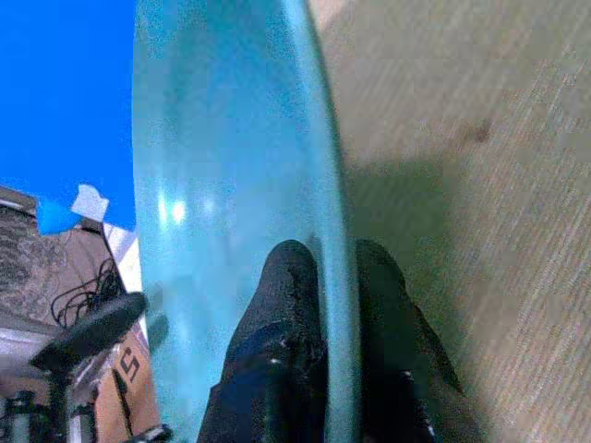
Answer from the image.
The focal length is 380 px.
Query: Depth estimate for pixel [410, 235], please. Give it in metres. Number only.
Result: 0.142
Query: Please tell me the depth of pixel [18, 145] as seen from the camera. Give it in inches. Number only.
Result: 12.6
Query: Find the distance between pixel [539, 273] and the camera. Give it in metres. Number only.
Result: 0.107
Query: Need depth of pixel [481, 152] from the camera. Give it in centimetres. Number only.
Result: 13.2
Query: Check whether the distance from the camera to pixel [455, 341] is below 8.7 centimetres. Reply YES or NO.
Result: NO.
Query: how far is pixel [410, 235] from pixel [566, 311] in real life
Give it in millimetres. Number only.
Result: 54
